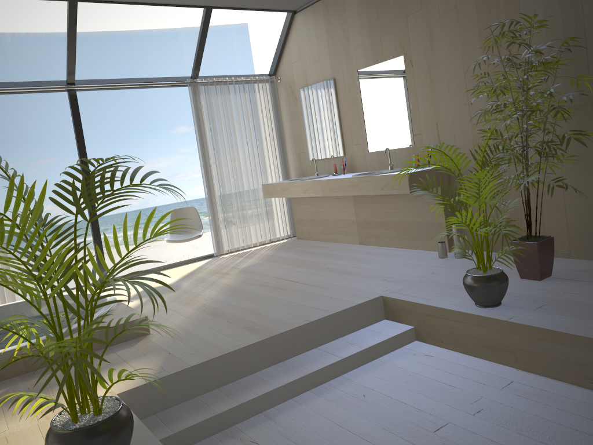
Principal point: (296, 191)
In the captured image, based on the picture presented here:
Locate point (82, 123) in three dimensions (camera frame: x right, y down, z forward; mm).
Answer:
(-6225, -1978, 14913)

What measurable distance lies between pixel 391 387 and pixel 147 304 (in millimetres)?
2332

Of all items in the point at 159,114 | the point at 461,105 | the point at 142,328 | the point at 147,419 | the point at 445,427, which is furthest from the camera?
the point at 159,114

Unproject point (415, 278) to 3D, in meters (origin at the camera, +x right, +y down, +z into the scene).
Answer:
(0.90, 0.66, 3.88)

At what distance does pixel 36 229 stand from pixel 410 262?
134 inches

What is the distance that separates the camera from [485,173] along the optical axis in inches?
111

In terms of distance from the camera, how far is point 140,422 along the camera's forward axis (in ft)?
7.30

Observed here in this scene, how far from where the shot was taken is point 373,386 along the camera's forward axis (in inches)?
111

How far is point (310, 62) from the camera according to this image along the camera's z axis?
6.01 metres

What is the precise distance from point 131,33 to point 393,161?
1270 cm

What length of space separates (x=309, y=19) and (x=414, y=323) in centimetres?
385

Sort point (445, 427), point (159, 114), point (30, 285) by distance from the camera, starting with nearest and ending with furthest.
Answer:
point (445, 427) → point (30, 285) → point (159, 114)

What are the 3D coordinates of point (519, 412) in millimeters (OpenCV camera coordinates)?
(1023, 1013, 2350)

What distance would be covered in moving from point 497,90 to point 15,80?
14.2 metres

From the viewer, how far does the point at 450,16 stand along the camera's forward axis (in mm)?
4348

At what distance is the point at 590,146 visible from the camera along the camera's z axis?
11.8ft

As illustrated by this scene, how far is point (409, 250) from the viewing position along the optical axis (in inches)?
195

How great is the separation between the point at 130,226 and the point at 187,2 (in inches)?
449

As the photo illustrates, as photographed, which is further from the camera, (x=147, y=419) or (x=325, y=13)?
(x=325, y=13)

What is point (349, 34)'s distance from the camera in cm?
539

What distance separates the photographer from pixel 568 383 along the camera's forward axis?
2543mm

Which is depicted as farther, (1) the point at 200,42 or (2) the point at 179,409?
(1) the point at 200,42

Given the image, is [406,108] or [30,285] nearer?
[406,108]
